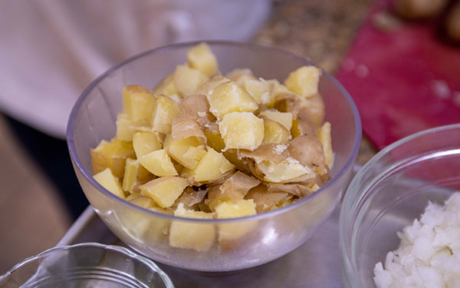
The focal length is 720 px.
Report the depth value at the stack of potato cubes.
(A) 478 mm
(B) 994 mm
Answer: (A)
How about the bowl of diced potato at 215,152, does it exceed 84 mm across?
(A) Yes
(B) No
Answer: (A)
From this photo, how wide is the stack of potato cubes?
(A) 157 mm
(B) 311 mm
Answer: (A)
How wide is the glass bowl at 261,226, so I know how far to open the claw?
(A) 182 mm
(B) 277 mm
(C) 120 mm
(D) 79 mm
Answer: (A)
